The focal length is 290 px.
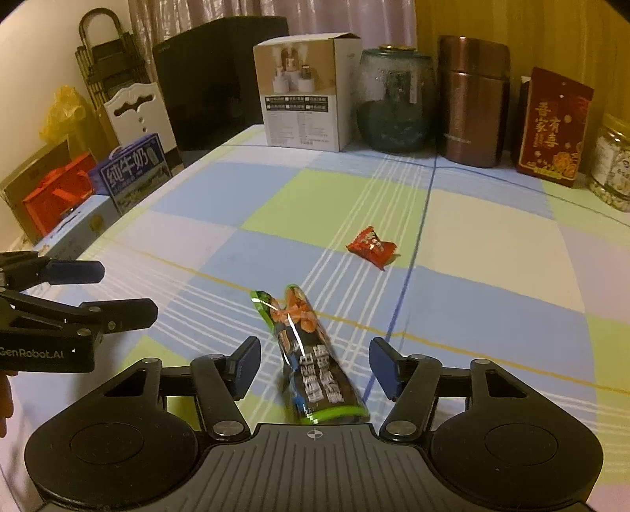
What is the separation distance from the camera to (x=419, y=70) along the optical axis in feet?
1.037

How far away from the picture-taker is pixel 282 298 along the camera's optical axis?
0.226 metres

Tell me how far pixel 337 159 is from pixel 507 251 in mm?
266

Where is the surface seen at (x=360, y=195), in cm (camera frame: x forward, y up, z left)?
(32.7, 8.7, -5.3)

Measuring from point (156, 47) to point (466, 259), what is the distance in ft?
3.075

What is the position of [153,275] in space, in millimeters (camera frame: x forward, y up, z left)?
(261, -3, 159)

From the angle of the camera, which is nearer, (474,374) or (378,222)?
(474,374)

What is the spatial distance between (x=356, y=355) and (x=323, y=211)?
17.3cm

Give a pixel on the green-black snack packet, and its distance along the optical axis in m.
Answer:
(311, 355), 0.168 m

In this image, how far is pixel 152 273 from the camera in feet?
0.864

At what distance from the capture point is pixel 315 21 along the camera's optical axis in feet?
3.184

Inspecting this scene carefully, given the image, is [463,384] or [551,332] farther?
[551,332]

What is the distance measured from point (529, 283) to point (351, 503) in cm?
24.9

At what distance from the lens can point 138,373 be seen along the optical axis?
0.247 ft

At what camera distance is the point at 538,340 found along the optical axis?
0.549ft

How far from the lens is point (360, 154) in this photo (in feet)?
1.354

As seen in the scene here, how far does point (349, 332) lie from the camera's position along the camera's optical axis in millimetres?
200

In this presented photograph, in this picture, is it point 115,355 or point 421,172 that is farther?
point 421,172
